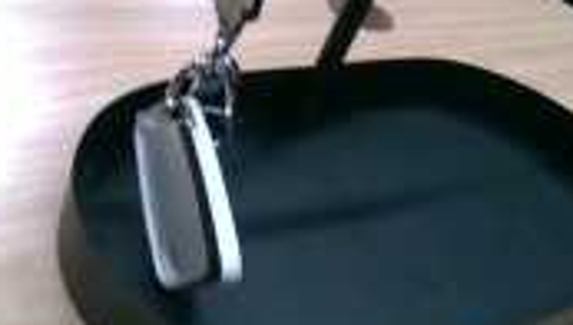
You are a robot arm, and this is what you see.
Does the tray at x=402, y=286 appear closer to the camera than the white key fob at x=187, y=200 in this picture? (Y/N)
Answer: N
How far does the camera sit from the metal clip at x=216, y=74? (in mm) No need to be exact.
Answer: approximately 249mm
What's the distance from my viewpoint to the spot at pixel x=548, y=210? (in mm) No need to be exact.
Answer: approximately 387mm
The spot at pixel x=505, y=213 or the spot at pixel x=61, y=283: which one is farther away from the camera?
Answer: the spot at pixel x=505, y=213
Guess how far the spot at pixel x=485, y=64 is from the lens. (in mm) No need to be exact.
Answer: approximately 516mm
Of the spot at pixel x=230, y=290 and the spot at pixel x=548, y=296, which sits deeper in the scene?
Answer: the spot at pixel x=548, y=296
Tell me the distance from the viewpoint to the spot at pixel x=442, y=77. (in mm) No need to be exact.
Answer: approximately 418mm
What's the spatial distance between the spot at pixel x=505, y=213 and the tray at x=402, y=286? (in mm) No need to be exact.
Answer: approximately 90mm
